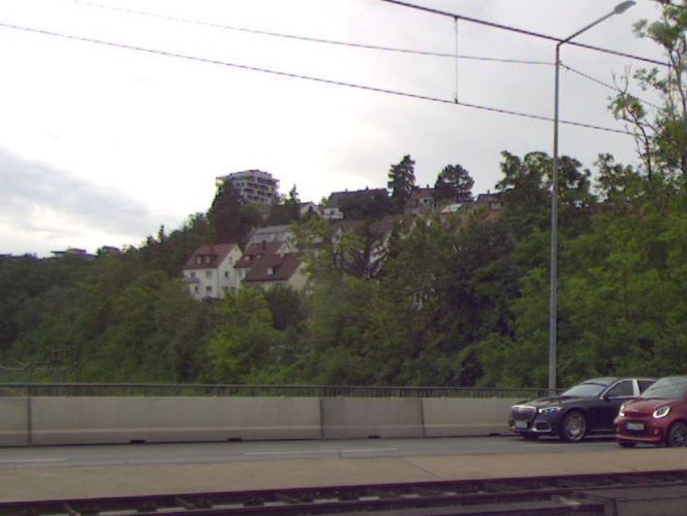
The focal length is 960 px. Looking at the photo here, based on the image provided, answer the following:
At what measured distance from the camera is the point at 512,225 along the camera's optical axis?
1932 inches

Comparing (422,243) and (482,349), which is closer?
(482,349)

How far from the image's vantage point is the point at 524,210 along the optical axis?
4765cm

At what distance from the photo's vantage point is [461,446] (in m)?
17.5

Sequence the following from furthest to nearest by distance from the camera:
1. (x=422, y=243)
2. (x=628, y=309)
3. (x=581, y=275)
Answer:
1. (x=422, y=243)
2. (x=581, y=275)
3. (x=628, y=309)

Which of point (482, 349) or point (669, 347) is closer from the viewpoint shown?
point (669, 347)

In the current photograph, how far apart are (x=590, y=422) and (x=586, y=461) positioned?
23.5ft

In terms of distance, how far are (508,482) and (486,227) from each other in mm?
35085

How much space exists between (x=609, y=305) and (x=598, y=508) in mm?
23725

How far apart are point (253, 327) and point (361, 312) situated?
24.9 meters

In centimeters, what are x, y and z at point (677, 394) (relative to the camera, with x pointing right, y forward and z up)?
(703, 1916, -269)

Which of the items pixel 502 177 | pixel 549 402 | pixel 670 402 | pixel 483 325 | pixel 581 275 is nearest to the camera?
pixel 670 402

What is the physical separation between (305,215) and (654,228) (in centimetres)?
3539

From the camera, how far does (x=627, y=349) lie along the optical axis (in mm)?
31267

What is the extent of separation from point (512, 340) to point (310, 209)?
104 ft

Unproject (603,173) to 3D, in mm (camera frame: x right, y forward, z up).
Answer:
(13813, 49899, 4359)

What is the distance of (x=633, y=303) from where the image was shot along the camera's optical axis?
33.3 meters

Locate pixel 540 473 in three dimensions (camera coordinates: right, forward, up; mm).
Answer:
(2737, 12730, -2828)

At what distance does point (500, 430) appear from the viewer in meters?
22.1

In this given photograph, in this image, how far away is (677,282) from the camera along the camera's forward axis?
101 feet

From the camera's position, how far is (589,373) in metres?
31.9

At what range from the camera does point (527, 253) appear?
143 ft

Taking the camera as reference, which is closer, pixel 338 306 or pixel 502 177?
pixel 502 177
